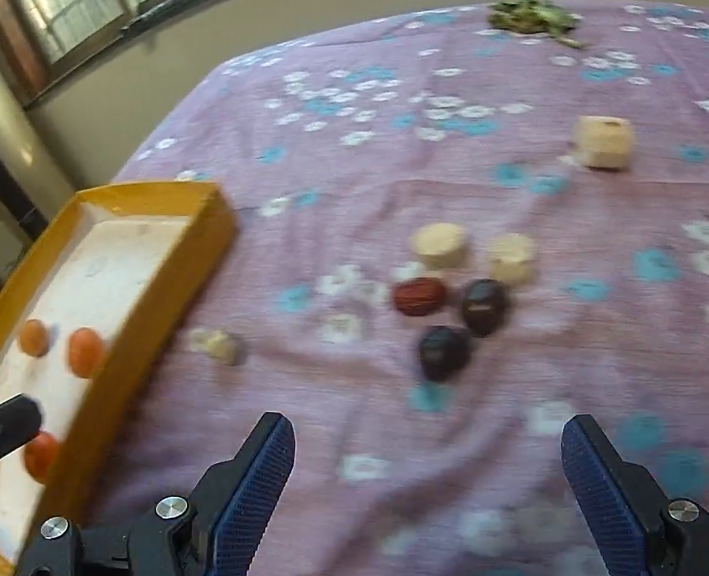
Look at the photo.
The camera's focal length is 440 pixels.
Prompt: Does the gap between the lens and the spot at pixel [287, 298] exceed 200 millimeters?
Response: yes

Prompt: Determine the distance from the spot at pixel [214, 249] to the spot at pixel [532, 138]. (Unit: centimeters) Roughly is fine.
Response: approximately 24 centimeters

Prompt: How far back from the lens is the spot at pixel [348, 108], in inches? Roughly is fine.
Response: approximately 16 inches

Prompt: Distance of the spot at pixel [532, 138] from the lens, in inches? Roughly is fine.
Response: approximately 11 inches

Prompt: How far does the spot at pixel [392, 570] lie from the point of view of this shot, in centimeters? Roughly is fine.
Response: approximately 15 centimeters

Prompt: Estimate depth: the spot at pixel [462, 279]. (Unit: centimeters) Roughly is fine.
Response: approximately 23 centimeters

